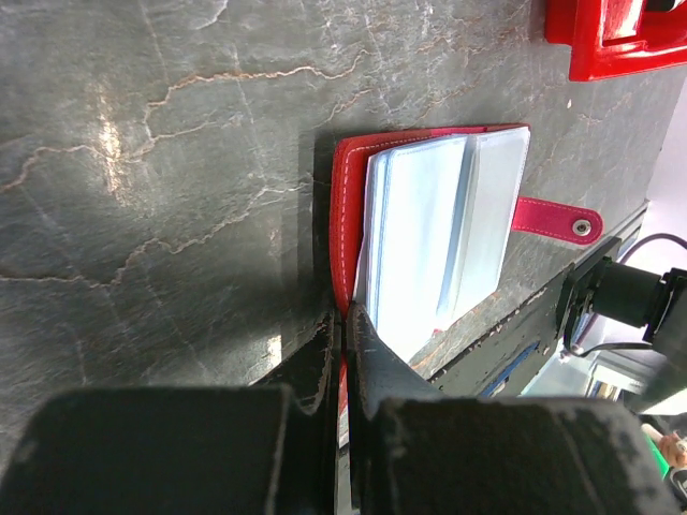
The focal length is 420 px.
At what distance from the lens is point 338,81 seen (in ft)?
0.408

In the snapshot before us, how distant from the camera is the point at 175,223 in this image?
102 mm

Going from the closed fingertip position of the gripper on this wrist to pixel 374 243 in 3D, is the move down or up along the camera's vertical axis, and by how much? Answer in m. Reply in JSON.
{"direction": "up", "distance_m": 0.025}

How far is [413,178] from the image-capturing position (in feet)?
0.475

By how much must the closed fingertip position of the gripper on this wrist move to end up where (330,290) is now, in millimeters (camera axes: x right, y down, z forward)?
(-5, -8, 4)

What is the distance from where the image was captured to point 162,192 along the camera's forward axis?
0.097 metres

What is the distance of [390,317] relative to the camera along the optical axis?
0.532ft

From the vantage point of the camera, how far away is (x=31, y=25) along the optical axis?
0.234 ft

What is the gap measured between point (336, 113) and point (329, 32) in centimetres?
2.2

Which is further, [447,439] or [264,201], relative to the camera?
[264,201]

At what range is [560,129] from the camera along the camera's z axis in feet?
0.908

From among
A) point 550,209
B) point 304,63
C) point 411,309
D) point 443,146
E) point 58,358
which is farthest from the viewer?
point 550,209

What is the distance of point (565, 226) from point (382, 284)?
0.458 feet

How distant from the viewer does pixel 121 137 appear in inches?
3.42

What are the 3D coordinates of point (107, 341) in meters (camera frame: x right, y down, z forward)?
(-0.057, 0.020, 0.098)

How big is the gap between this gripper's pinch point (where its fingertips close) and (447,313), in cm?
7.7

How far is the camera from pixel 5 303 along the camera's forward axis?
0.081 m

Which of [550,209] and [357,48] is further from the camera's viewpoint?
[550,209]

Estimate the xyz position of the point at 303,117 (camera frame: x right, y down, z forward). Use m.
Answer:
(-0.013, -0.040, 0.119)

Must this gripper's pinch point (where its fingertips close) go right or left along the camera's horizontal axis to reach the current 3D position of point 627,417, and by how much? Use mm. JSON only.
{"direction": "right", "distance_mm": 24}

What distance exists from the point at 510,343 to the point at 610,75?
0.707 feet

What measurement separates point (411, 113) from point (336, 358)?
0.100m

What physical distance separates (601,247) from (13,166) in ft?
1.845

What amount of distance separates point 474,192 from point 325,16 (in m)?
0.104

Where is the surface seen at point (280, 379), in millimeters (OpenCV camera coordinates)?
(-14, 24, 84)

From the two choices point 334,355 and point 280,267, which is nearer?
point 334,355

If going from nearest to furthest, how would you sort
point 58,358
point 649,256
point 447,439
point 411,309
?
1. point 447,439
2. point 58,358
3. point 411,309
4. point 649,256
